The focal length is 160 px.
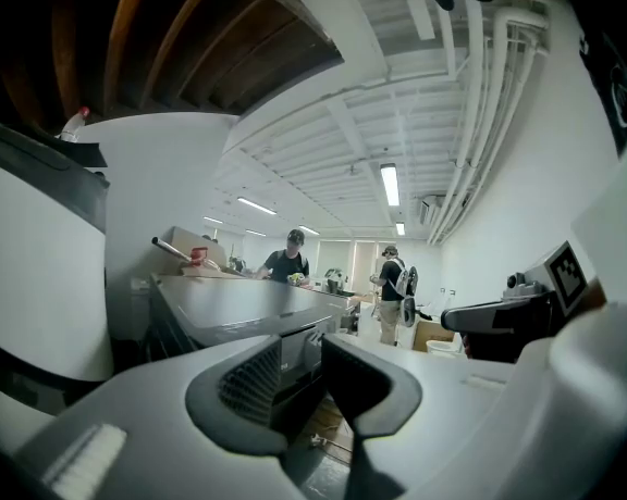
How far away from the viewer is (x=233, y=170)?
108.94 inches

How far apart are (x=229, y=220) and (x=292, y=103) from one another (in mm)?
4083

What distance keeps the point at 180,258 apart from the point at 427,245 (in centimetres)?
516.1

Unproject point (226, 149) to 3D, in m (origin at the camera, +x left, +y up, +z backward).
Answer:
(1.173, 1.397, -1.880)

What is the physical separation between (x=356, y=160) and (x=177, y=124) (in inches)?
81.14

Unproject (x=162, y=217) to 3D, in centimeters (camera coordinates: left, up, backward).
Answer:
(126.8, 28.0, -106.3)

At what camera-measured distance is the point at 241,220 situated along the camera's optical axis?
4.63m

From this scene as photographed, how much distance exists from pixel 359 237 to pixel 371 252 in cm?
58.2

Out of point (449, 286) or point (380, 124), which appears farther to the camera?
point (449, 286)

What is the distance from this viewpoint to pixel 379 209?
151.66 inches

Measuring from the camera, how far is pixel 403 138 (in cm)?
146.2

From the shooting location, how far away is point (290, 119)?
1.39 m

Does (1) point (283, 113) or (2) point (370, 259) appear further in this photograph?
(2) point (370, 259)

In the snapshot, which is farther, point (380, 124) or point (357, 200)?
point (357, 200)

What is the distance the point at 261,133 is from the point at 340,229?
12.460 feet

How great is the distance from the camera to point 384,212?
361.8 cm

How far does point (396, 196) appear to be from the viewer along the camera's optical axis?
2.48m

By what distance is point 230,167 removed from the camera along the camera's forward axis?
2682mm

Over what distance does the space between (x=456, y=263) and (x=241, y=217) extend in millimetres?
5627

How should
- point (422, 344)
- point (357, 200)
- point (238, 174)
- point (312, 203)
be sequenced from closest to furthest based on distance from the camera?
point (422, 344), point (238, 174), point (357, 200), point (312, 203)

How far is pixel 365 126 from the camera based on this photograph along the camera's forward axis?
1.62 m

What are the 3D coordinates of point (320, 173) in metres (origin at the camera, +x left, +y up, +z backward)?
(-0.134, 1.381, -2.789)

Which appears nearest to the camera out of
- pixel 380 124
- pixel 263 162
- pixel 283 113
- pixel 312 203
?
pixel 283 113
